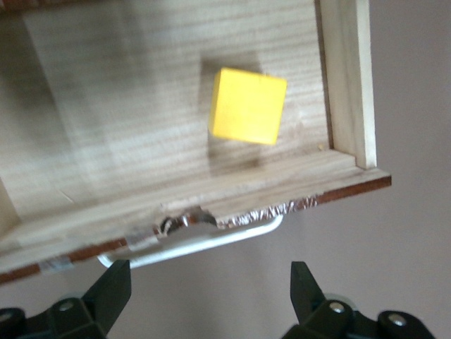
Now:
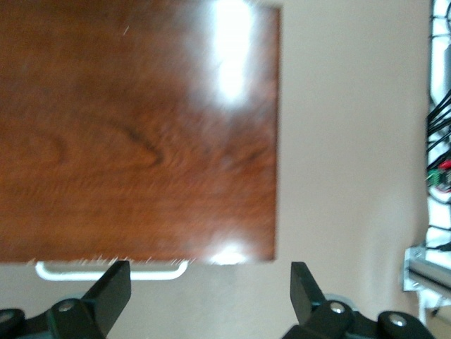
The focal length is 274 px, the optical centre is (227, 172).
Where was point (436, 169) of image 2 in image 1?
out of view
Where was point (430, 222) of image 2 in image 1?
out of view
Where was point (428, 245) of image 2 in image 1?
out of view
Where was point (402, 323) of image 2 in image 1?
on the gripper
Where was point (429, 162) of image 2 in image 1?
out of view
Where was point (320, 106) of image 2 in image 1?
out of view
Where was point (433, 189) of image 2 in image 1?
out of view
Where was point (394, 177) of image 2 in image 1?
out of view
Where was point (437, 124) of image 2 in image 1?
out of view
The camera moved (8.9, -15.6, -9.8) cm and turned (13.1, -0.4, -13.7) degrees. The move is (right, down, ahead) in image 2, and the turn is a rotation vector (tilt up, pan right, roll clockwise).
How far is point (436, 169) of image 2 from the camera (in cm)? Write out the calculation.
Same point in image 1: out of view, so can't triangulate
Estimated depth ≈ 52.0 cm
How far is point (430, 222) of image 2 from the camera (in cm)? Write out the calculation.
Same point in image 1: out of view, so can't triangulate
Estimated depth ≈ 52.1 cm
